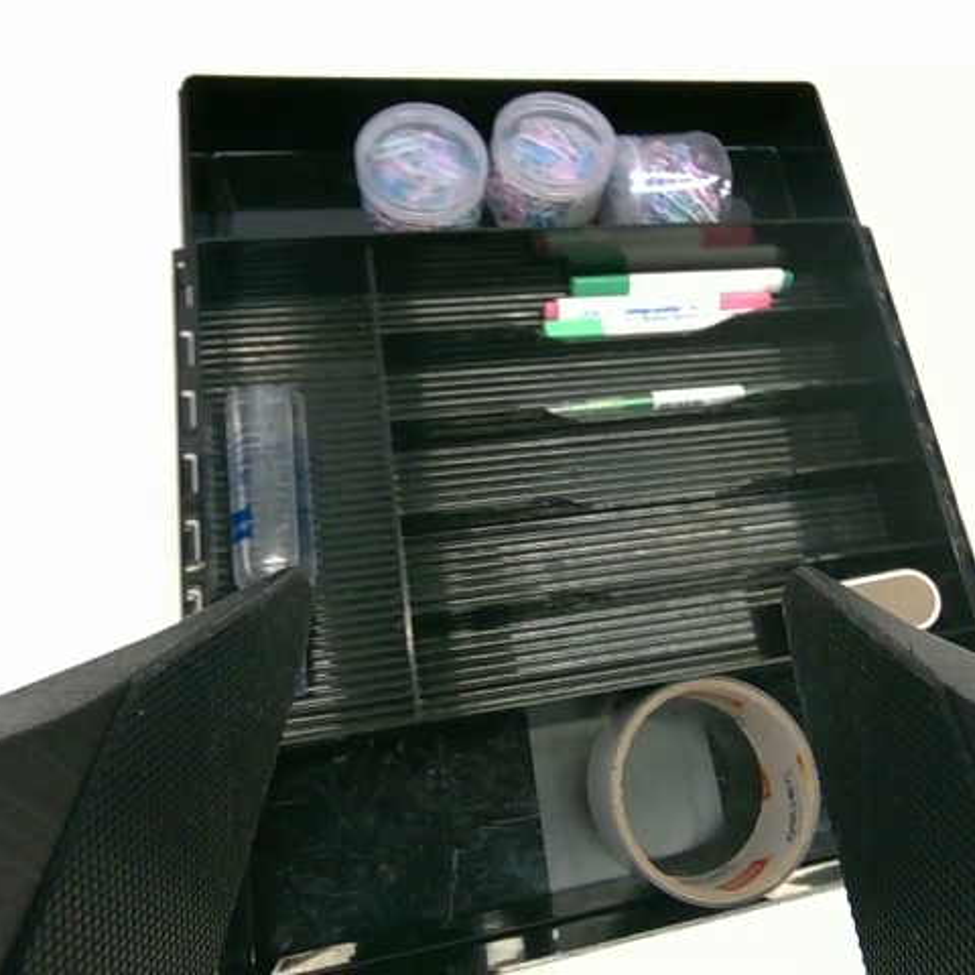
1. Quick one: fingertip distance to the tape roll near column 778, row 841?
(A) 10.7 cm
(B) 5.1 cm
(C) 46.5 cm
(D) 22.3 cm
D
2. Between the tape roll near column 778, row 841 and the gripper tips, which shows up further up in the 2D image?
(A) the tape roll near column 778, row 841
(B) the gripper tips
B
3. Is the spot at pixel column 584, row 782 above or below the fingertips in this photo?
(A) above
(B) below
B
